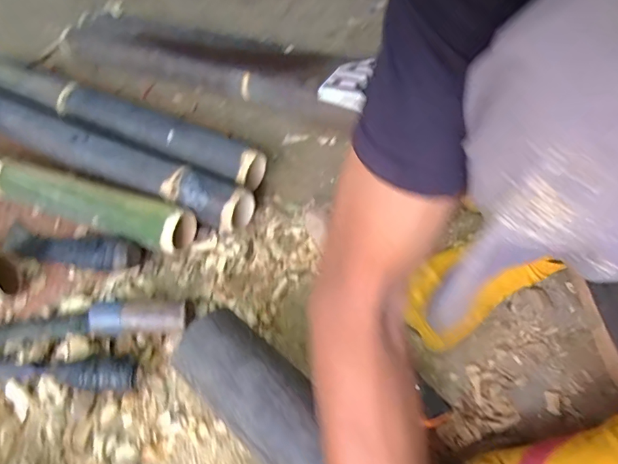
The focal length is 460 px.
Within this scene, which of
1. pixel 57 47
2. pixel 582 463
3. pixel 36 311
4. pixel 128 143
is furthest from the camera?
pixel 57 47

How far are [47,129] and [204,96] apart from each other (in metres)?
0.24

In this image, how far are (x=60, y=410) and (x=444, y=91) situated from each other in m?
0.45

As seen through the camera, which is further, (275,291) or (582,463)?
(275,291)

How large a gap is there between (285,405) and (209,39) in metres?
0.65

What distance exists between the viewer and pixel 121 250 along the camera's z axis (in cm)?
51.2

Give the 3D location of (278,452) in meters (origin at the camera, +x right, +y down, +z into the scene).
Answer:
(-0.024, 0.163, 0.326)

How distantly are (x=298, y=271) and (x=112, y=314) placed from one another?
0.21 m

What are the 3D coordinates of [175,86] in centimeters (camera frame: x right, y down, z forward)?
(-22.7, -24.1, 75.7)

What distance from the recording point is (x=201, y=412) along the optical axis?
435 mm

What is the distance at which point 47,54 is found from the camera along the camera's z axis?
0.85 metres

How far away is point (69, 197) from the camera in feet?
1.78

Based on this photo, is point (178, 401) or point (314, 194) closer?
point (178, 401)

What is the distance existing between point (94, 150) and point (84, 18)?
16.00 inches

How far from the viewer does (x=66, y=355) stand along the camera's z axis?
0.46 meters

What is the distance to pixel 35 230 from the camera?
23.12 inches

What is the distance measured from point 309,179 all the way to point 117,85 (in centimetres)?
41.1

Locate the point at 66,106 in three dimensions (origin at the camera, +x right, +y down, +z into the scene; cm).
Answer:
(-36.6, -18.8, 66.1)

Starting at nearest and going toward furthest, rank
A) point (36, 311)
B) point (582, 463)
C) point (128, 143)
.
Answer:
point (582, 463)
point (36, 311)
point (128, 143)

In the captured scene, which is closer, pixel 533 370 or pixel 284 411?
pixel 284 411

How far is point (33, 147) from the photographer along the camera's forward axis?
2.032 ft

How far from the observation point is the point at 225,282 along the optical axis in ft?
1.71

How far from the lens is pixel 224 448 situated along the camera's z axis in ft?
1.37
